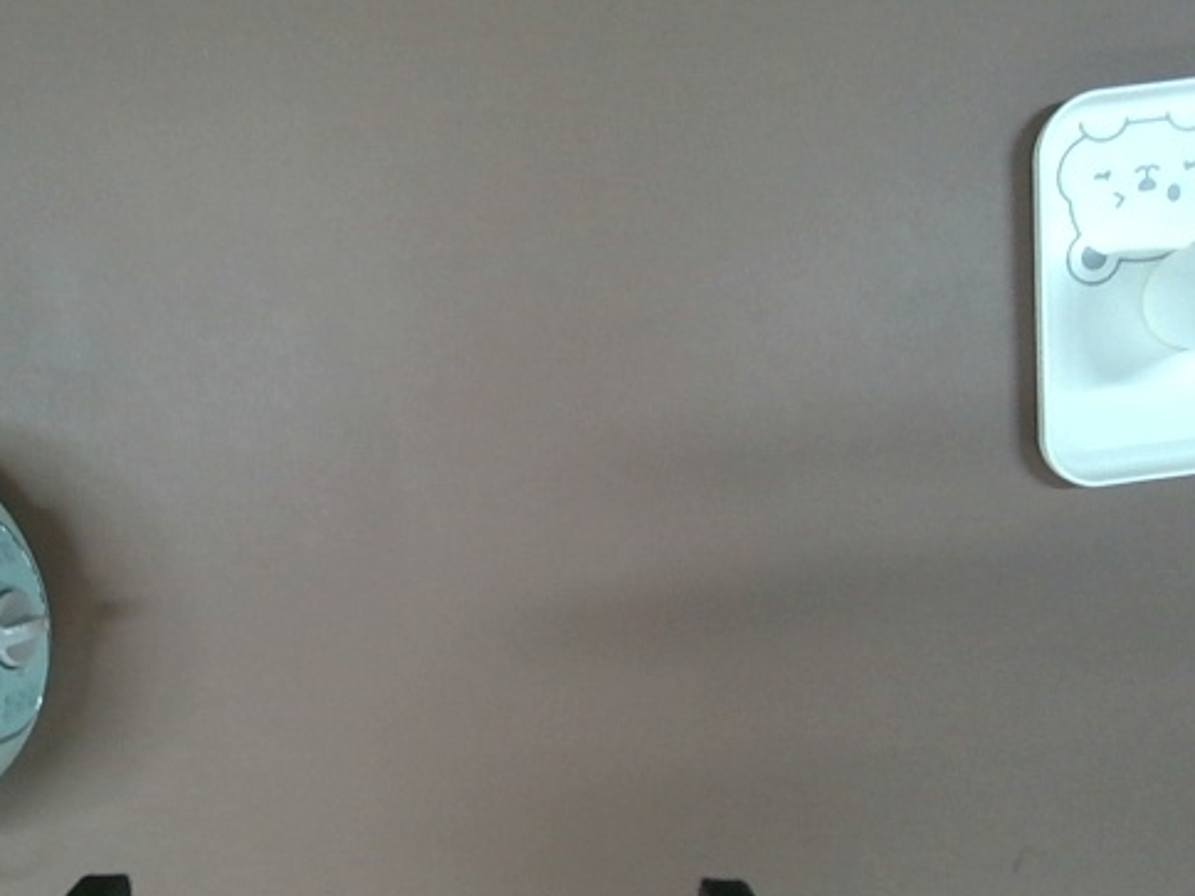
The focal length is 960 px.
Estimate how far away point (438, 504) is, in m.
0.566
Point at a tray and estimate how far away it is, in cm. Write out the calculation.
Pixel: (1132, 423)
Endpoints: (1144, 85), (1144, 480)
Span in pixels = 480 - 85 = 395 px
True span ≈ 22.2 cm
Distance = focal length * true span / span in pixels = 960 * 22.2 / 395 = 54.0 cm
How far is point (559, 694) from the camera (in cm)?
58.7
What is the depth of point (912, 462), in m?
0.569
